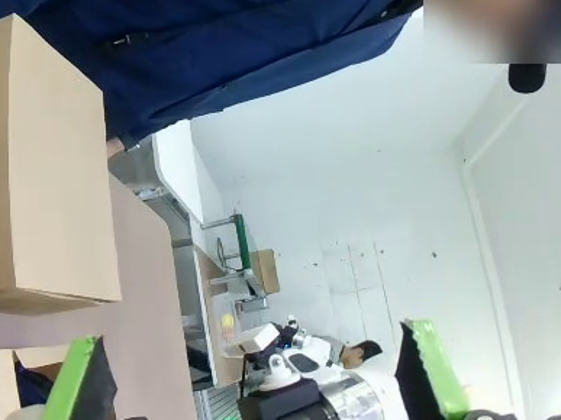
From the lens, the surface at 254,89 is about 0.85 metres away.
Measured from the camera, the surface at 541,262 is 2.85 metres away.
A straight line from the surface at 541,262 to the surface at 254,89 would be 2.61 metres long.
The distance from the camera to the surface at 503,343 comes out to 3.33 metres.
